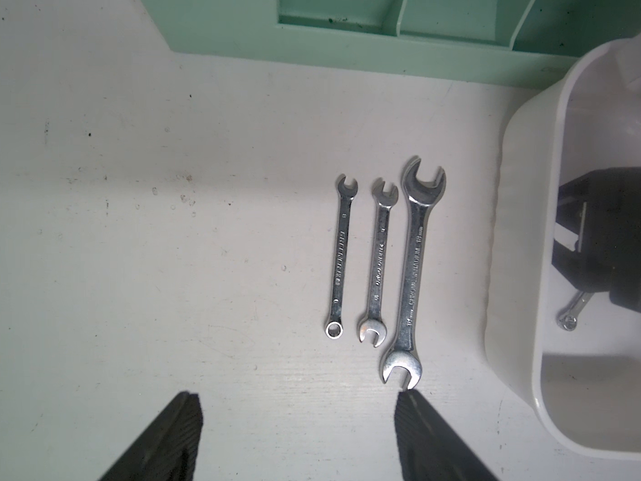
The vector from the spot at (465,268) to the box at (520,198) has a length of 64mm.
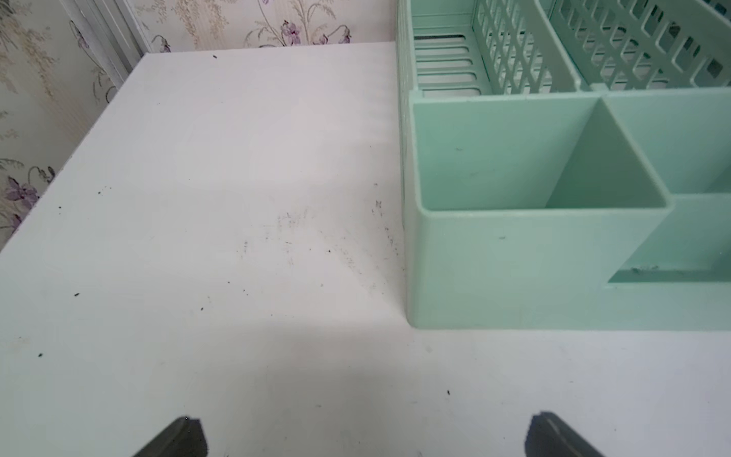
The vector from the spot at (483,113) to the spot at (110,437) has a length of 226mm.
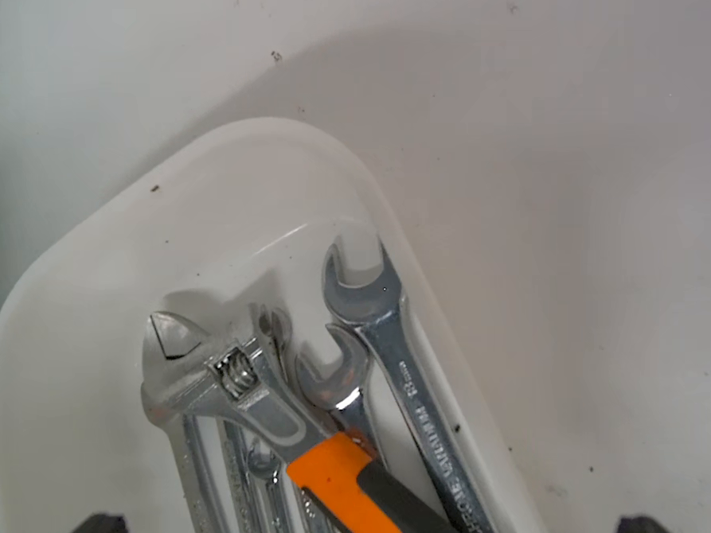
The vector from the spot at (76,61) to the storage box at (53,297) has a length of 148mm.
